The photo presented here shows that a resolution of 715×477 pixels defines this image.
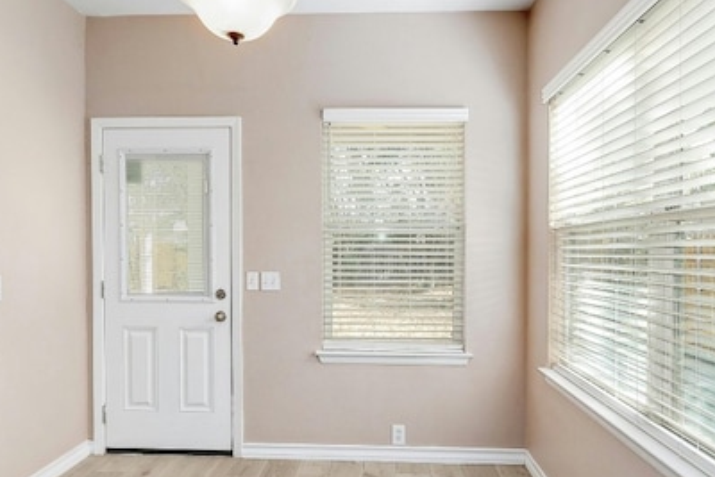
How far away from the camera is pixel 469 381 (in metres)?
3.23

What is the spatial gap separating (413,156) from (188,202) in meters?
1.42

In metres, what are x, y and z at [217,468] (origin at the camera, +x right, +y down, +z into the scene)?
(-0.83, 1.37, 3.08)

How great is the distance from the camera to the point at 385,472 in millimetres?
3041

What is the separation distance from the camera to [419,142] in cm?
333

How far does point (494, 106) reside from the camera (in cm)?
332

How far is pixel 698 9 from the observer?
1.58 metres

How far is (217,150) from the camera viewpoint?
3.39 meters

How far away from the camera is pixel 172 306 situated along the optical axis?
11.0 feet

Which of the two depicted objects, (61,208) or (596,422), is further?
(61,208)

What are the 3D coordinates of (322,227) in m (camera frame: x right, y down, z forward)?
(-0.21, -0.05, 3.31)

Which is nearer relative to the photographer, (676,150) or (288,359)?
(676,150)

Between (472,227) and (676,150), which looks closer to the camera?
(676,150)

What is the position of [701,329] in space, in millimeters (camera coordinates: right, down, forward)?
(981, 263, 1514)

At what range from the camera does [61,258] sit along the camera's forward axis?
10.4 feet

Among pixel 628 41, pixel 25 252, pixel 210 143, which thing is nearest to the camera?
pixel 628 41

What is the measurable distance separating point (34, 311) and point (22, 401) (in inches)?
18.7

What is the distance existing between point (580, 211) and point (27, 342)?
286 centimetres

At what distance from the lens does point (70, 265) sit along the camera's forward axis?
325 cm

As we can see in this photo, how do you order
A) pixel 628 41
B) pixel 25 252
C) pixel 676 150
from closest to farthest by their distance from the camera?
pixel 676 150 → pixel 628 41 → pixel 25 252

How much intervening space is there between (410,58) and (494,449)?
7.97 feet

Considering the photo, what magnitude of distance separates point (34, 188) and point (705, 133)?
10.1 feet

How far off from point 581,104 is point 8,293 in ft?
9.53
